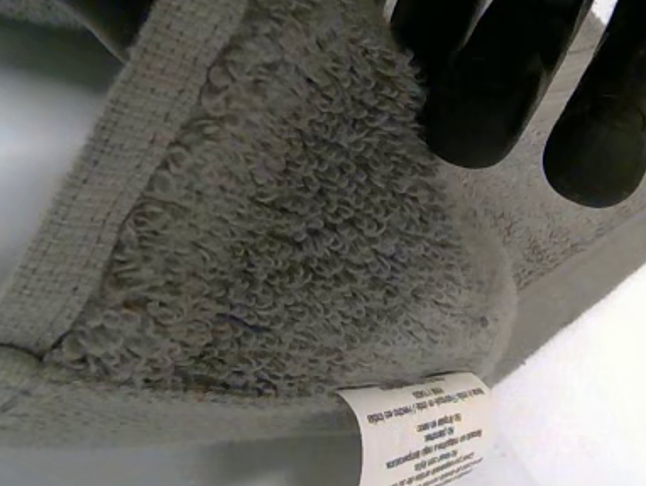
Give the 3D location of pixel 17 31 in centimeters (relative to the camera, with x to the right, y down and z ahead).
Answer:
(-7.8, -5.5, 17.6)

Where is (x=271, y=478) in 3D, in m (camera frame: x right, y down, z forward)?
(-0.011, 0.050, 0.147)

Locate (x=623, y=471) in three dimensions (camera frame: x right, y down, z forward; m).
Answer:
(0.092, 0.070, 0.200)

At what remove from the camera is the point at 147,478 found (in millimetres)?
136

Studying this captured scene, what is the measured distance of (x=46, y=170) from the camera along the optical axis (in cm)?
16.2

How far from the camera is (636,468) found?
20.4 cm

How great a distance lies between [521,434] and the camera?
0.186 m

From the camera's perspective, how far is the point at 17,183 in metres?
0.157

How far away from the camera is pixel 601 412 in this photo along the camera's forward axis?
0.208 meters

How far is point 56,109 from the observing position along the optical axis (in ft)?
0.559

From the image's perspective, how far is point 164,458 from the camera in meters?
0.140

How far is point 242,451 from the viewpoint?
148mm
